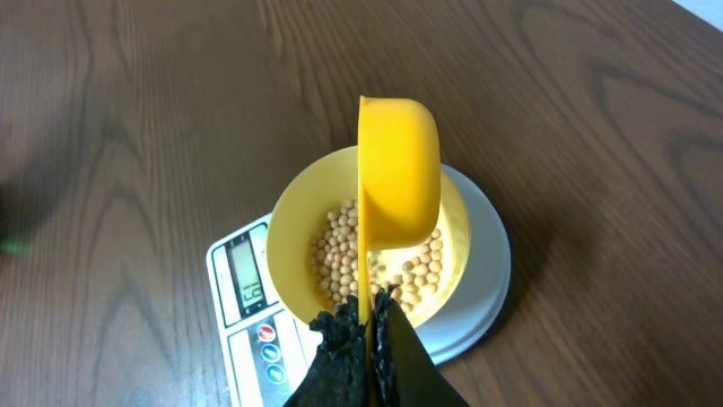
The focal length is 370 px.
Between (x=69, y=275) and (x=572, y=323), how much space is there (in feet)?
1.408

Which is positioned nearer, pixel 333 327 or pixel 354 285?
pixel 333 327

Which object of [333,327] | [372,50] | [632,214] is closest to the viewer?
[333,327]

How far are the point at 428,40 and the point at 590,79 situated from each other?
156mm

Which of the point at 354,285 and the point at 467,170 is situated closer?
the point at 354,285

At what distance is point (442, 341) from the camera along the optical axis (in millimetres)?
219

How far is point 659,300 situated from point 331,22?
402mm

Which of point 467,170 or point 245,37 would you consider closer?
point 467,170

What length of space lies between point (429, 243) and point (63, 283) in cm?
34.5

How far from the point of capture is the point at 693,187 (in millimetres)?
262

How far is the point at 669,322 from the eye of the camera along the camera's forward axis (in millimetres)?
229

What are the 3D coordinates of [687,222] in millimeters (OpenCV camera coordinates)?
(229, 14, 252)

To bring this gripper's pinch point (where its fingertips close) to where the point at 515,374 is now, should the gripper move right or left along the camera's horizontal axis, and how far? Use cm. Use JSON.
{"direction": "right", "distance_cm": 10.1}

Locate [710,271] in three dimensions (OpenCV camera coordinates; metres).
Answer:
(0.229, 0.046, 0.236)

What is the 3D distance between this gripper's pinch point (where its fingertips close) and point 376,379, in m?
0.031

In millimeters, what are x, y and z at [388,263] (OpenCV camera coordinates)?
(19, 40, 235)

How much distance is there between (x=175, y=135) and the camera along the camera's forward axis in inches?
15.61

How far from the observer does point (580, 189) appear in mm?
278

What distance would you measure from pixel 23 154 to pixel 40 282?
19.0cm

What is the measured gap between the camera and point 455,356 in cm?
23.1

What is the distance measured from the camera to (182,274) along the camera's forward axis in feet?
1.047

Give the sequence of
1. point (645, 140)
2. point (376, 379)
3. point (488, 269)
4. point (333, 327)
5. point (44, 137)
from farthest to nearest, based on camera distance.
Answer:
point (44, 137) > point (645, 140) > point (488, 269) > point (333, 327) > point (376, 379)

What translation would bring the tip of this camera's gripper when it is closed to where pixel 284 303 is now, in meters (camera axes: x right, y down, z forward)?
(-0.040, 0.021, 0.107)

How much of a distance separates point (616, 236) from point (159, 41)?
0.552 metres

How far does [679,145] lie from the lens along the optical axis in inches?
10.90

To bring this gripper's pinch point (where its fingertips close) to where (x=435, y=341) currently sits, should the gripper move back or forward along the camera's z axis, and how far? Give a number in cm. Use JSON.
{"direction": "forward", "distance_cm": 12.5}

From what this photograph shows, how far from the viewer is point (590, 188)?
27.7cm
